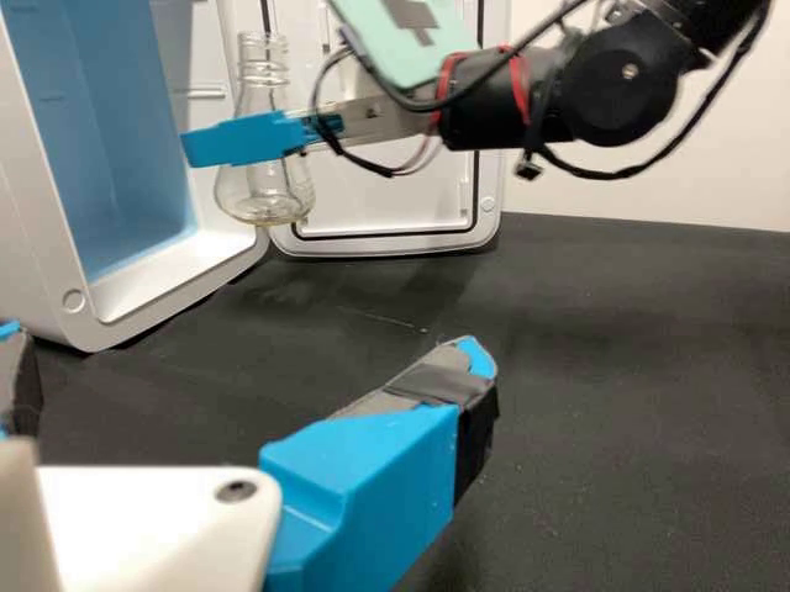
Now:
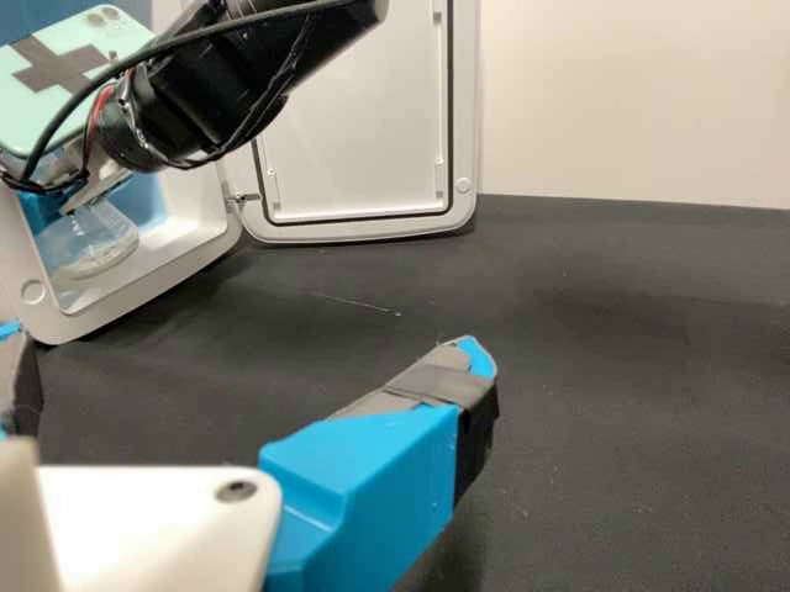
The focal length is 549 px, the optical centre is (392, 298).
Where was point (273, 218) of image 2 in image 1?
[300, 233]
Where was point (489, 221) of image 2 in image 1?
[511, 239]
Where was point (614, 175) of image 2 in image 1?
[637, 196]
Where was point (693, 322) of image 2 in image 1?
[719, 346]
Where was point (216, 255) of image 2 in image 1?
[244, 268]
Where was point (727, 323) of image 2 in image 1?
[753, 348]
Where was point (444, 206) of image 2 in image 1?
[469, 224]
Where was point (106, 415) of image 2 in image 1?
[142, 422]
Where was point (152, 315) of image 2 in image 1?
[184, 325]
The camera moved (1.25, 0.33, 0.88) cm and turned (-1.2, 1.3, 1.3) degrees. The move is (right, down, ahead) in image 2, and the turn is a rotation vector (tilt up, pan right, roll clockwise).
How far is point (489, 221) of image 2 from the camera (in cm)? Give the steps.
Match in image 1: (511, 239)
Lens distortion: small
With the camera's turn undone = (511, 239) rotated by (1.2, -1.3, -1.3) degrees = (497, 225)
Parallax in x = 497 - 489 = 8 px, too small to triangulate
Estimated depth ~ 67.0 cm
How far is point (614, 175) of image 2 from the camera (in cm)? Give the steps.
Match in image 1: (637, 196)
Lens distortion: small
With the camera's turn undone = (637, 196) rotated by (1.2, -1.3, -1.3) degrees = (621, 180)
Parallax in x = 621 - 614 = 7 px, too small to triangulate
Estimated depth ~ 69.1 cm
